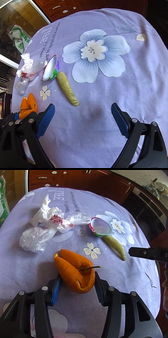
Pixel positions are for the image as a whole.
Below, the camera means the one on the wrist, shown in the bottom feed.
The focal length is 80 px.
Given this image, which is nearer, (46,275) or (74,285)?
(74,285)

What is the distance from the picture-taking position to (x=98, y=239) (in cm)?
18.9

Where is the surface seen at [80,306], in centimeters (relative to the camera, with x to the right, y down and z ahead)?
(-0.3, 8.8, 11.2)

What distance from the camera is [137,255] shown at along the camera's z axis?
12.9cm

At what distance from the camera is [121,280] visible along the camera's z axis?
6.32 inches

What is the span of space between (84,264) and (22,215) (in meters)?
0.208

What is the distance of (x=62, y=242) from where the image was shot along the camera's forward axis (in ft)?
0.508

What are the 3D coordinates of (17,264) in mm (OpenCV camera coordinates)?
(-118, 19, 105)

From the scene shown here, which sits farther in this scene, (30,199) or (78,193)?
(78,193)

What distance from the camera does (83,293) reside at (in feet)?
0.312

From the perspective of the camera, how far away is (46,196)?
5.27 inches

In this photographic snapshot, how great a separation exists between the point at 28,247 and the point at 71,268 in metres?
0.080

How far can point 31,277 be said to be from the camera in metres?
0.107

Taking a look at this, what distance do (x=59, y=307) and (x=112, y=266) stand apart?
5.28 inches

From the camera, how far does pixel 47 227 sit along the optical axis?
130 millimetres

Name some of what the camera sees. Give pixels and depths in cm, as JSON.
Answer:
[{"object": "lilac tablecloth", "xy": [87, 308], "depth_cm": 11.4}, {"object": "orange peel", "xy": [75, 272], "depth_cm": 10.2}]

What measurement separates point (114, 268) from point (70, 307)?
12.2 centimetres

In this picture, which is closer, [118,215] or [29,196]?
[29,196]
